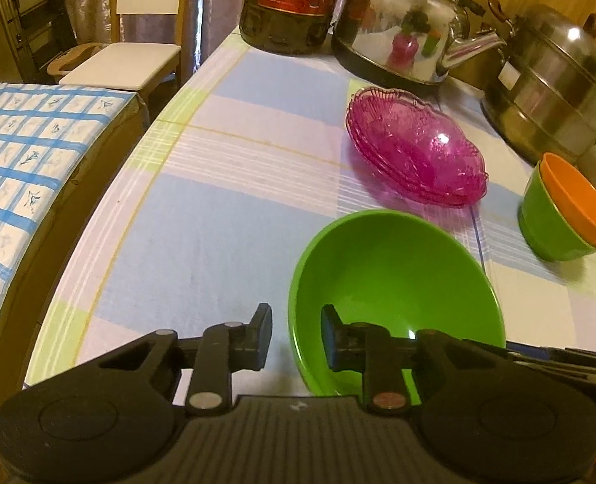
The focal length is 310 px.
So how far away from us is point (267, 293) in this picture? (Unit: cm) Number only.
23.1
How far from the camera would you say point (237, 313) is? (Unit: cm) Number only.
21.7
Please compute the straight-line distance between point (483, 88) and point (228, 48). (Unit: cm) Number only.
55.3
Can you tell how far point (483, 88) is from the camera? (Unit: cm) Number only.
56.0
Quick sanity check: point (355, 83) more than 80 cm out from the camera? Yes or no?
no
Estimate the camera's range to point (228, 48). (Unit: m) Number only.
0.425
